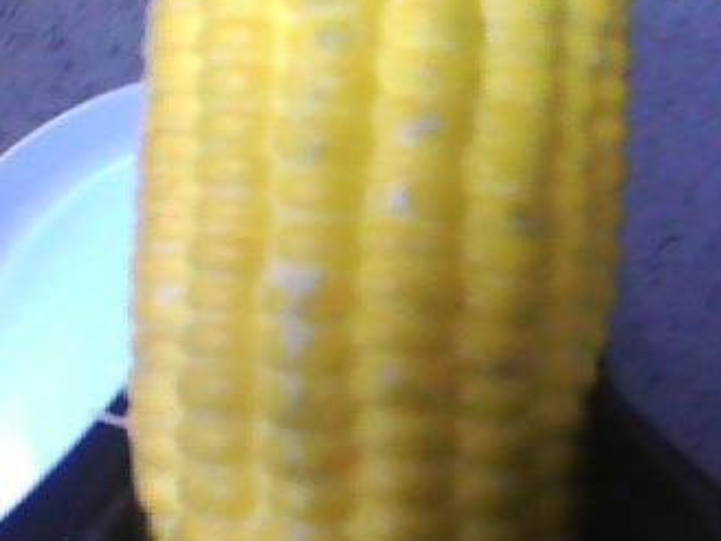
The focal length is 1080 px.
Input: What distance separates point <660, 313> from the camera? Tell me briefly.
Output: Point <660, 313> has a depth from the camera of 11.9 inches.
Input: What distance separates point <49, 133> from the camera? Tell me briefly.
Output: Point <49, 133> has a depth from the camera of 11.9 inches.
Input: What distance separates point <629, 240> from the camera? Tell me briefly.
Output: Point <629, 240> has a depth from the camera of 12.1 inches.
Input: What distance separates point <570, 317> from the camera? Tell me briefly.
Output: Point <570, 317> has a depth from the camera of 3.6 inches.
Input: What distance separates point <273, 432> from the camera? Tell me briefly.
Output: Point <273, 432> has a depth from the camera of 3.3 inches.
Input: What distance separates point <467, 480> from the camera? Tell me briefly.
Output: Point <467, 480> has a depth from the camera of 3.4 inches.
